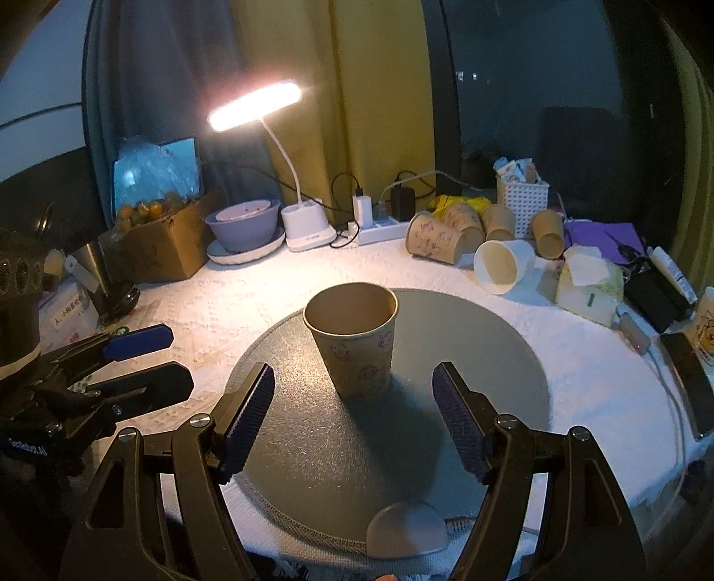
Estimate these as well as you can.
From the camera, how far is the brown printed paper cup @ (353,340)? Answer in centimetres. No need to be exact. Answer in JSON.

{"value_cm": 18}

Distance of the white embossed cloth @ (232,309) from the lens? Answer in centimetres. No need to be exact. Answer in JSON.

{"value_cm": 37}

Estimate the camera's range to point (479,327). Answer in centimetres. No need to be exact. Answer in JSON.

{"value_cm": 28}

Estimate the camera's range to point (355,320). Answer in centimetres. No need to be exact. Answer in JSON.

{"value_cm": 24}

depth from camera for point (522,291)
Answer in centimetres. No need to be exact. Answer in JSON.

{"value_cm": 33}

